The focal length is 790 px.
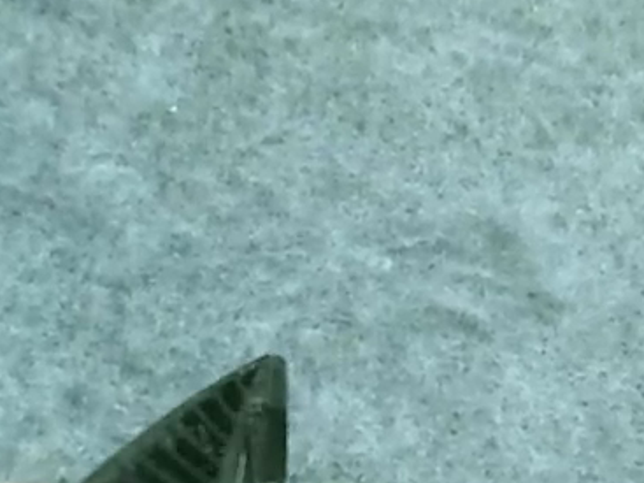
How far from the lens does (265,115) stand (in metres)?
0.173

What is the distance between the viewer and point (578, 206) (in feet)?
0.567

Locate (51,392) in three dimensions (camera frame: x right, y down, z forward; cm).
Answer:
(-5.5, 3.1, 16.4)

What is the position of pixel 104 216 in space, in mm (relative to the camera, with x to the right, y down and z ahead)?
(-46, -5, 170)

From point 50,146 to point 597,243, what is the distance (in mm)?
120

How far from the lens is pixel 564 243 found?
173 mm

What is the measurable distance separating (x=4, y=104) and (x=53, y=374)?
0.059 m

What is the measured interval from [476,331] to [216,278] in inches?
2.21

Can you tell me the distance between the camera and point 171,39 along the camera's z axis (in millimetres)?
175

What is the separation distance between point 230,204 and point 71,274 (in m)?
0.036

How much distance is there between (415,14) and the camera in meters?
0.180

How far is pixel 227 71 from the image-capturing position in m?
0.175

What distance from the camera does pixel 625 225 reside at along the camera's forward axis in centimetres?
17.5

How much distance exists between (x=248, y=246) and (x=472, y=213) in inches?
1.92

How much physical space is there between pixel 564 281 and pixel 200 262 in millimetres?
79

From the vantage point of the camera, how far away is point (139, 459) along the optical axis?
0.101 m

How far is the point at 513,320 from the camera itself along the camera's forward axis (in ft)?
0.555

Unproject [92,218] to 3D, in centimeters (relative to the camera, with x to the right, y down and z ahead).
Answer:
(-4.9, -0.5, 16.9)
